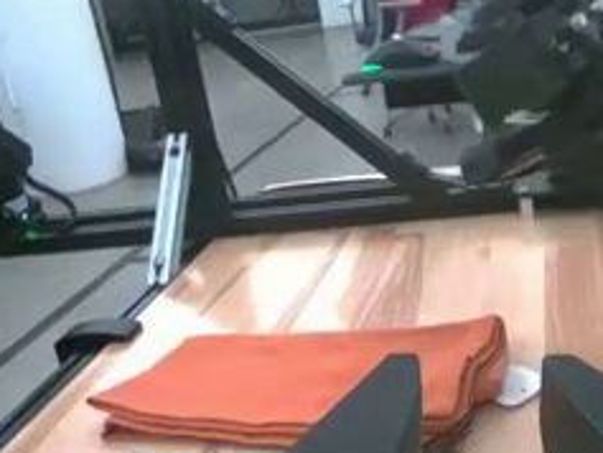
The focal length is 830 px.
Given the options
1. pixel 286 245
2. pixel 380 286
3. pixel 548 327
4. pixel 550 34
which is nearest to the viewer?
pixel 550 34

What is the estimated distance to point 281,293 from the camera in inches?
26.30

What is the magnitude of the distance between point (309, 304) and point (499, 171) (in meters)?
0.246

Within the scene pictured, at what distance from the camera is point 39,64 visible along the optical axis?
12.675ft

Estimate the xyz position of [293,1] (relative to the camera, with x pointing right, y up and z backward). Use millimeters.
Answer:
(-26, 1204, -4480)

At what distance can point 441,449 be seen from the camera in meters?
0.413

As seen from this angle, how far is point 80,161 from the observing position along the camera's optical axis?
4.032 m

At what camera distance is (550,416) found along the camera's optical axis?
0.097 m

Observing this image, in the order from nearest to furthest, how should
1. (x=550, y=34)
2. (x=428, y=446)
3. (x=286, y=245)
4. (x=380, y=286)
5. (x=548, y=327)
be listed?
(x=550, y=34) → (x=428, y=446) → (x=548, y=327) → (x=380, y=286) → (x=286, y=245)

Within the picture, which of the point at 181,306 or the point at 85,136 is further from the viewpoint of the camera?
the point at 85,136

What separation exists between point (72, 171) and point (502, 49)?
12.609 ft

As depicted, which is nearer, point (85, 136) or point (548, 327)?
point (548, 327)

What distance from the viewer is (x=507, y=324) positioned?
534 mm

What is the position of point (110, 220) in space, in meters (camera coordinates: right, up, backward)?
(-0.195, 0.006, -0.893)

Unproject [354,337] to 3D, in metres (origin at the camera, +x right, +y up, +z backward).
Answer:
(0.036, -0.072, -0.537)

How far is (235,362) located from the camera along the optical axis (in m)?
0.533

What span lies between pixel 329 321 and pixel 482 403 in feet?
0.569

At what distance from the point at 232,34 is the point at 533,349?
0.419 metres

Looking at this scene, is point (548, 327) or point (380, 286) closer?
point (548, 327)

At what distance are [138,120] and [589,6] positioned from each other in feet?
14.804

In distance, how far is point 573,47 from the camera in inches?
13.23

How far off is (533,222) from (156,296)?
331mm

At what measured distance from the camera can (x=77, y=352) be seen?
25.10 inches
